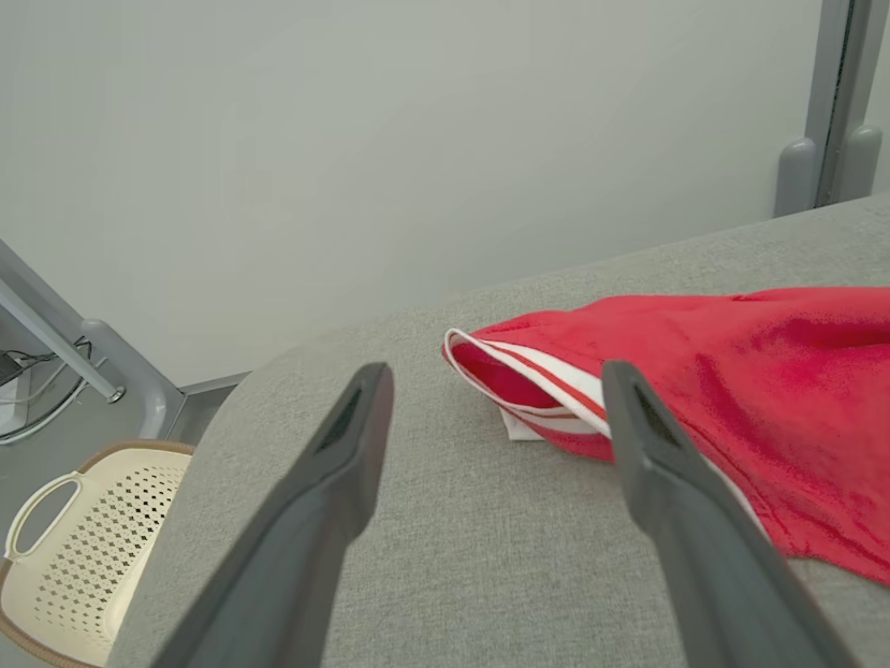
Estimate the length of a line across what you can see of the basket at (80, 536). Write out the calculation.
Actual span: about 23.9 cm
Opposite edges: (32, 653), (120, 443)
Apparent span = sqrt((120 - 32)^2 + (653 - 443)^2) = 228 px
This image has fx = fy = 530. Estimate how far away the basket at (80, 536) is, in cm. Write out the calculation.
Distance from the camera = focal length * actual span / apparent span = 530 * 23.9 / 228 = 55.6 cm
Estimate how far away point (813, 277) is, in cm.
28.2
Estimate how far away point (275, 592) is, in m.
0.06
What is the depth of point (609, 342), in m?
0.20
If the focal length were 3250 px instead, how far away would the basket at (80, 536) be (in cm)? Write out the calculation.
Distance from the camera = focal length * actual span / apparent span = 3250 * 23.9 / 228 = 340.7 cm
